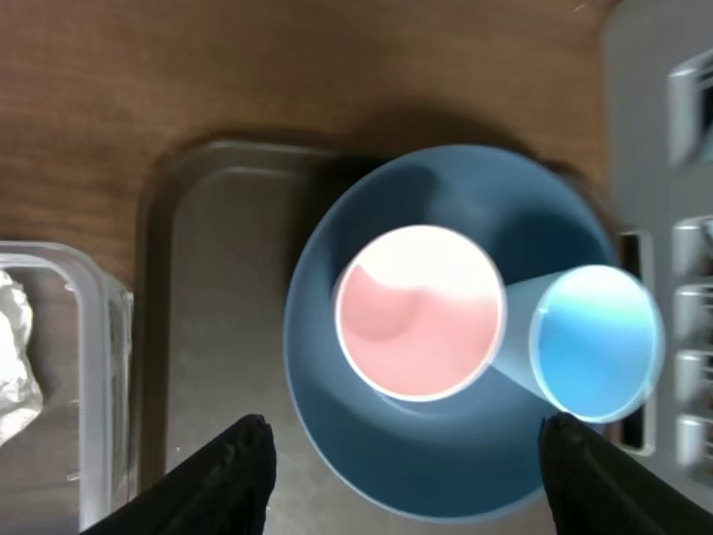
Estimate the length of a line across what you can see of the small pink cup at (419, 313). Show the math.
Real span ≈ 7.6 cm
Endpoints: (419, 226), (419, 400)
Apparent span = 400 - 226 = 174 px
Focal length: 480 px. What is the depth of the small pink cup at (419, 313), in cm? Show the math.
Depth = focal length * real span / apparent span = 480 * 7.6 / 174 = 21.0 cm
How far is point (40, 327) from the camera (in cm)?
24.1
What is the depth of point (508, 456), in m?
0.292
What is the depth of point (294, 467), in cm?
27.9
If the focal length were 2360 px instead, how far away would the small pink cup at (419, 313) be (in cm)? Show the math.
Depth = focal length * real span / apparent span = 2360 * 7.6 / 174 = 103.1 cm
